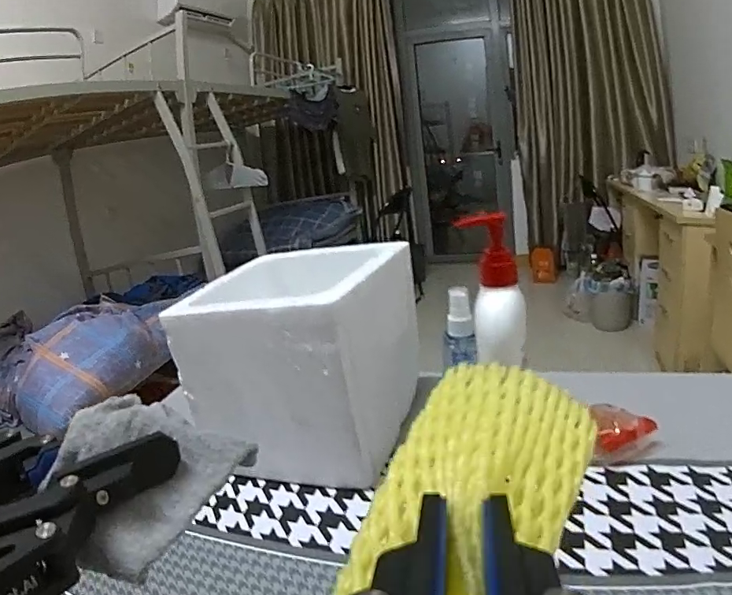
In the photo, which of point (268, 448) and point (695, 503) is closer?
point (695, 503)

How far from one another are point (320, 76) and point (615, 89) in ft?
7.056

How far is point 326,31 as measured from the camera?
3672 mm

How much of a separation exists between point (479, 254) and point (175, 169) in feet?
8.353

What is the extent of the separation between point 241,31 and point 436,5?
1.677 m

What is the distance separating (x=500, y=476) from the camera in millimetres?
125

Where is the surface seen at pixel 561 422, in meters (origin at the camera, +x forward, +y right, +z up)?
(0.140, 0.062, -0.039)

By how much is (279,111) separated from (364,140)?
721 mm

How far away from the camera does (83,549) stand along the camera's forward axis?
125 mm

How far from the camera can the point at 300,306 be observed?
1.077 ft

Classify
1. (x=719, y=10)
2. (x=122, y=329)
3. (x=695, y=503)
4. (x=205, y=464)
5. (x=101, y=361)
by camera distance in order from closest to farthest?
(x=205, y=464) → (x=695, y=503) → (x=101, y=361) → (x=122, y=329) → (x=719, y=10)

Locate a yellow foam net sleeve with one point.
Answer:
(494, 432)

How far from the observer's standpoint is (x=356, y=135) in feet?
11.745

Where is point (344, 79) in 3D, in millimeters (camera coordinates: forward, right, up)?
(3713, -247, 1804)

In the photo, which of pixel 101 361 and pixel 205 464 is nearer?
pixel 205 464

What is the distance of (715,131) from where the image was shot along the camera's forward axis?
216.8 centimetres

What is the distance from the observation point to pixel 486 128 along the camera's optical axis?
371.1 cm

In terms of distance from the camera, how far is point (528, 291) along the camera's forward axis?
310.9cm
